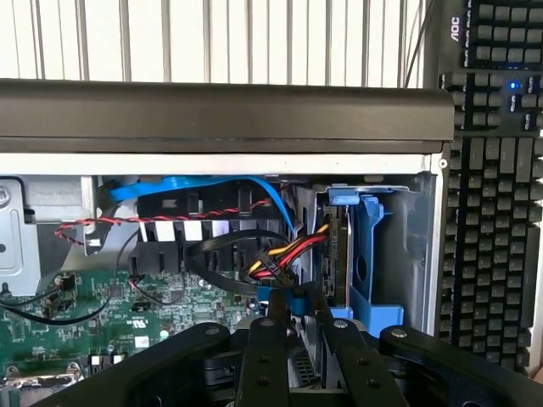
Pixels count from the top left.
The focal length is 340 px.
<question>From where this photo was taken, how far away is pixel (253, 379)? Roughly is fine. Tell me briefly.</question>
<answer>It's about 8 centimeters away.</answer>
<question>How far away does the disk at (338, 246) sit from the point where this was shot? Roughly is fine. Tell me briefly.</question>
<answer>I'd estimate 21 centimeters.</answer>
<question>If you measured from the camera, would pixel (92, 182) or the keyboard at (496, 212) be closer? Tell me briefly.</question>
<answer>Pixel (92, 182) is closest.</answer>
